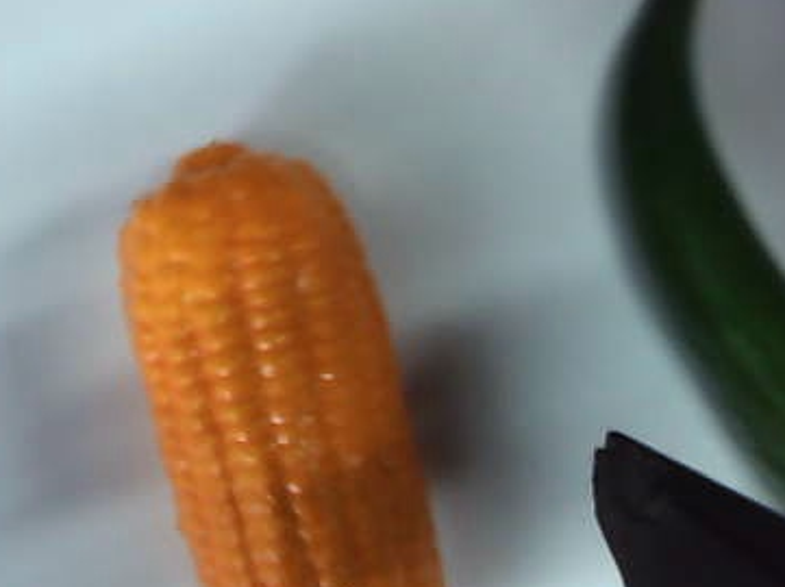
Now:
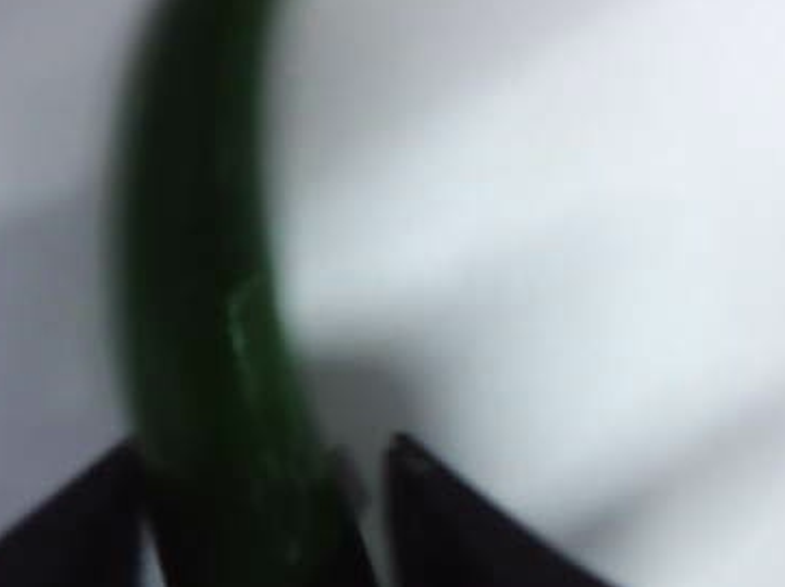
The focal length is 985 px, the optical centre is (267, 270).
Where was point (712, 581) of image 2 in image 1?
out of view
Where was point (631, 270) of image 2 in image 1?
out of view
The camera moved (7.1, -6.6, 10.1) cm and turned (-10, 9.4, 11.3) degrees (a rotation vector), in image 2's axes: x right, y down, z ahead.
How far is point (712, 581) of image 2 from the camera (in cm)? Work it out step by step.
In image 1: out of view, so can't triangulate
Estimated depth ≈ 14.6 cm
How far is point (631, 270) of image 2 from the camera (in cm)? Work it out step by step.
In image 1: out of view, so can't triangulate
Estimated depth ≈ 14.4 cm
